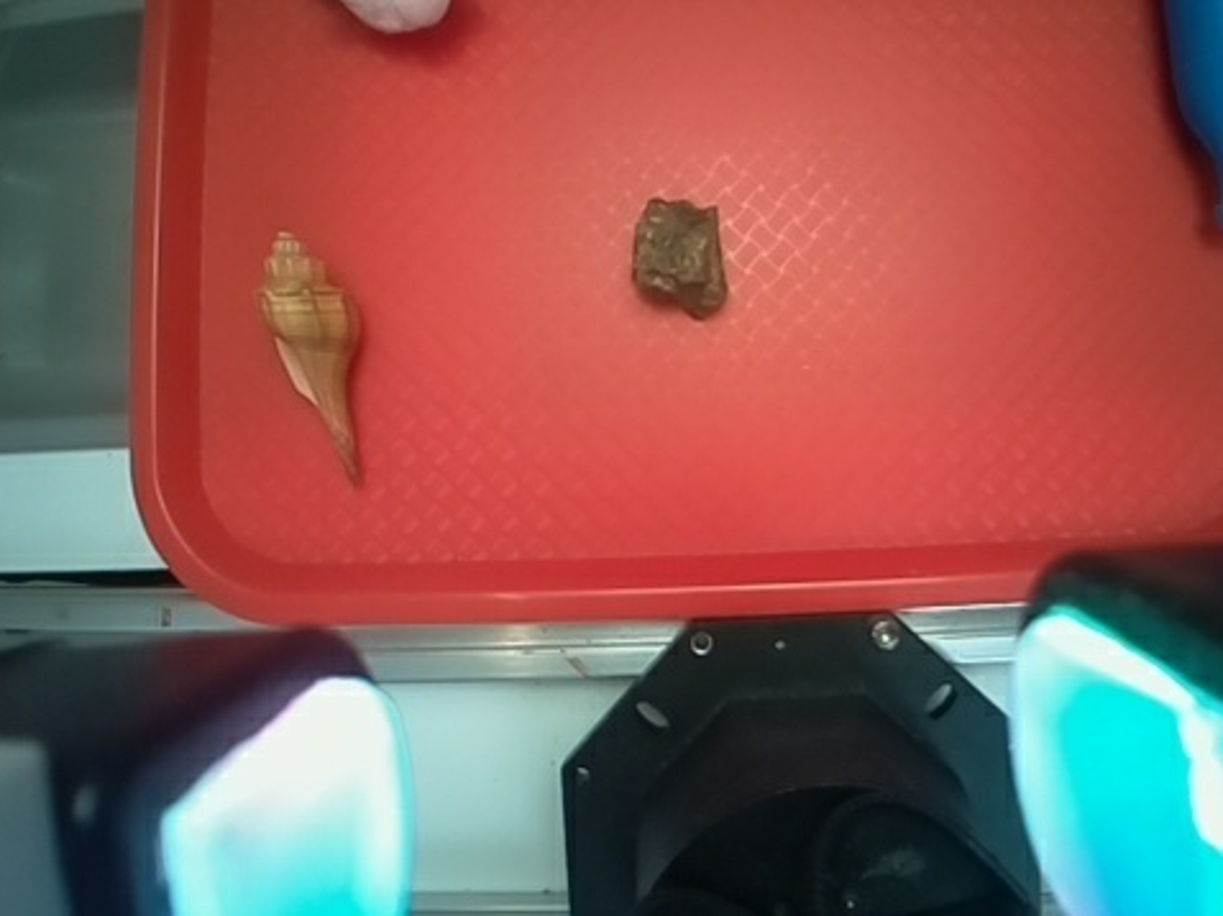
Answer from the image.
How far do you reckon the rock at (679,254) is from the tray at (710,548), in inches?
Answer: I get 4.0 in.
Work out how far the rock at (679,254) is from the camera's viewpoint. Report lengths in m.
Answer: It's about 0.272 m away.
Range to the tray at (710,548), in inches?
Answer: 11.5 in from the camera.
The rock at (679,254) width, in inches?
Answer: Probably around 1.1 in.
